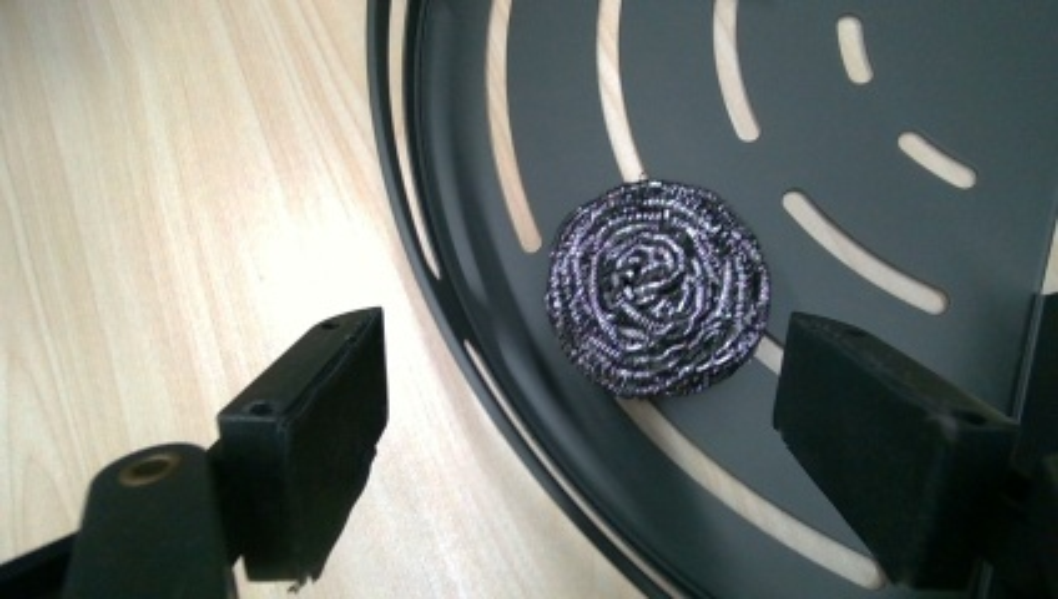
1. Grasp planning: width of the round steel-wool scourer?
0.054 meters.
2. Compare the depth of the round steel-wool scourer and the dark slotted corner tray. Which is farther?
The dark slotted corner tray.
